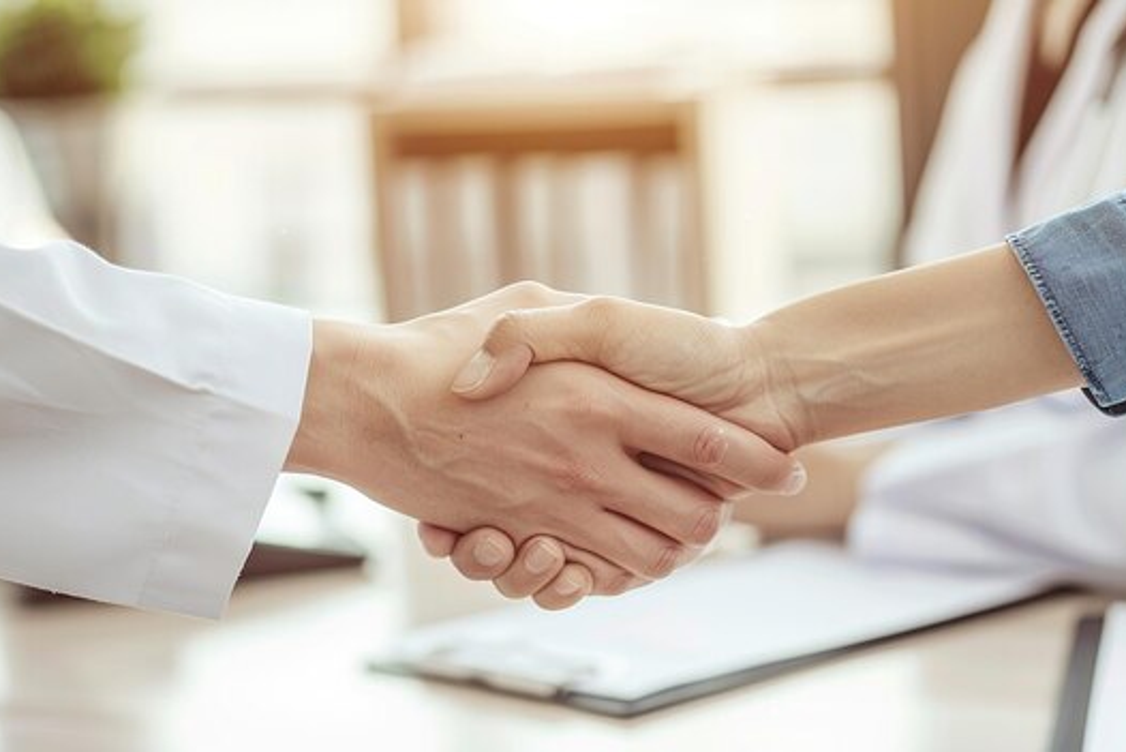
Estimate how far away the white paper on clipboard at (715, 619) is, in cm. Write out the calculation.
Endpoints: (371, 666), (1058, 585)
True size ~ 39.2 cm
Size in pixels = sqrt((1058 - 371)**2 + (666 - 585)**2) = 692 px
Focal length ~ 2040 px
Depth = focal length * true size / size in pixels = 2040 * 39.2 / 692 = 115.6 cm
